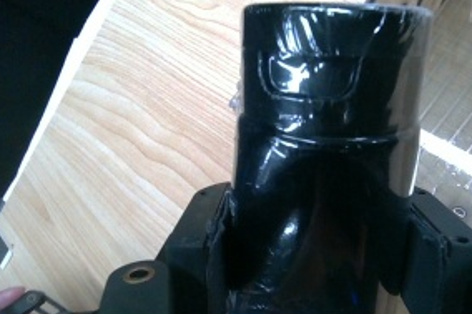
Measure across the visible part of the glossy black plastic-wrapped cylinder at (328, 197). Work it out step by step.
True size ≈ 3.8 cm
Edge pixels: (233, 190), (407, 204)
Size in pixels = √((407 - 233)² + (204 - 190)²) = 175 px
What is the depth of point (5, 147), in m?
1.002
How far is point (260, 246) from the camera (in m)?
0.077
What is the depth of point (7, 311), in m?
0.222
